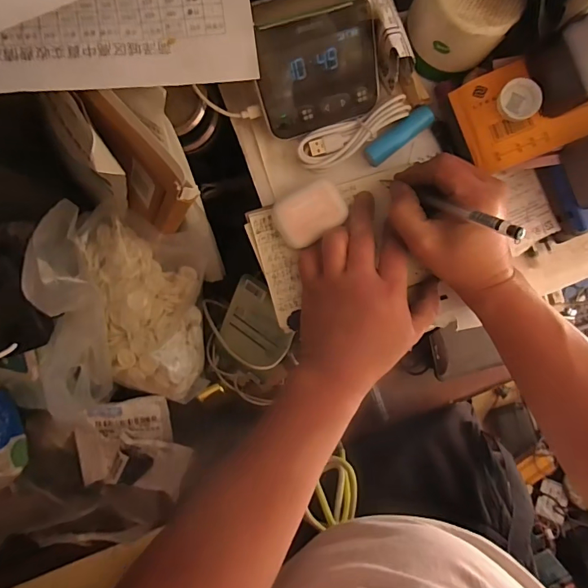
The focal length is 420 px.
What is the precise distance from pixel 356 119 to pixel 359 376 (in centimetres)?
21.0

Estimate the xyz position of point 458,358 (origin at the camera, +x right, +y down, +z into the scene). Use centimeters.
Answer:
(21.8, 8.3, 55.4)

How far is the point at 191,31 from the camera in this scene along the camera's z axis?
27.2 centimetres

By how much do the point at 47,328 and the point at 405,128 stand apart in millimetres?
378

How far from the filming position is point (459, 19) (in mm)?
266

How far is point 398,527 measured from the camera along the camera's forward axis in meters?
0.360

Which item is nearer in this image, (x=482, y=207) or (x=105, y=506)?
(x=482, y=207)

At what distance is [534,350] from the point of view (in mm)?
309

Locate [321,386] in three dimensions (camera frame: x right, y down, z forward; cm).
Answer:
(2.2, 6.6, 32.0)

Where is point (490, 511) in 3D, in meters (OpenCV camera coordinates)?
(0.209, 0.227, 0.456)

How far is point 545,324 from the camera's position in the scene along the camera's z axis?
0.303 m

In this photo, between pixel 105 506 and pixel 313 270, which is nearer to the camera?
pixel 313 270

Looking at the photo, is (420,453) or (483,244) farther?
(420,453)

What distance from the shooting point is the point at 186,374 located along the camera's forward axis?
49.0 cm

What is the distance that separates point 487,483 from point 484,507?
0.039 metres

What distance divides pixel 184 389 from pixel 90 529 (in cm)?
24.2

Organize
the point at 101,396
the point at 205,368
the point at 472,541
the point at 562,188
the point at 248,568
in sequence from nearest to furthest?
the point at 248,568
the point at 562,188
the point at 472,541
the point at 101,396
the point at 205,368

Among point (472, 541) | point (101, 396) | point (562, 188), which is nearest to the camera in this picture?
point (562, 188)

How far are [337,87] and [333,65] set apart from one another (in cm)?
1.7

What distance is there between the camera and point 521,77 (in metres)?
0.300

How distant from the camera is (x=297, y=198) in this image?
1.092ft

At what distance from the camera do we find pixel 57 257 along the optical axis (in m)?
0.398

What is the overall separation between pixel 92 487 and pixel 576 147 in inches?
24.71
